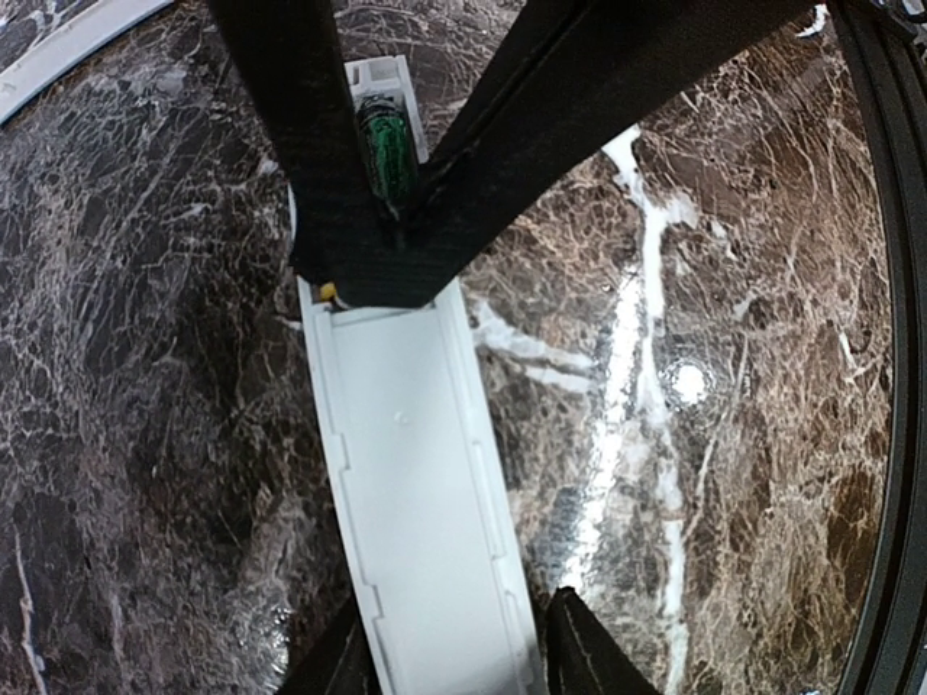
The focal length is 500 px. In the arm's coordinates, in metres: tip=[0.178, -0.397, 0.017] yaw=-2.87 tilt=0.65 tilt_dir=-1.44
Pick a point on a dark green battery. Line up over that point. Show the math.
Dark green battery: pixel (391, 158)
Spot straight below the gripper: (463, 612)
Error right in the image ≈ -0.014 m
Error up in the image ≈ 0.089 m
Image right, in the arm's axes = (cos(yaw), sin(yaw)) = (cos(-2.87), sin(-2.87)) = (-0.963, -0.268)
Image up, in the arm's axes = (-sin(yaw), cos(yaw)) = (0.268, -0.963)
Move = error right · image right + error up · image up = -0.014 · (-0.963, -0.268) + 0.089 · (0.268, -0.963) = (0.037, -0.082) m
New position = tip + move = (0.178, -0.397) + (0.037, -0.082) = (0.215, -0.479) m
Length of the move = √(0.037² + (-0.082)²) = 0.090 m
Lined up already (within 0.02 m)? 0.090 ≥ 0.02, so no
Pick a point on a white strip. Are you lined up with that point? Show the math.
White strip: pixel (102, 22)
Spot straight below the gripper: (463, 612)
Error right in the image ≈ -0.124 m
Error up in the image ≈ 0.174 m
Image right, in the arm's axes = (cos(yaw), sin(yaw)) = (cos(-2.87), sin(-2.87)) = (-0.963, -0.268)
Image up, in the arm's axes = (-sin(yaw), cos(yaw)) = (0.268, -0.963)
Move = error right · image right + error up · image up = -0.124 · (-0.963, -0.268) + 0.174 · (0.268, -0.963) = (0.166, -0.134) m
New position = tip + move = (0.178, -0.397) + (0.166, -0.134) = (0.344, -0.531) m
Length of the move = √(0.166² + (-0.134)²) = 0.213 m
Lined up (within 0.02 m)? 0.213 ≥ 0.02, so no
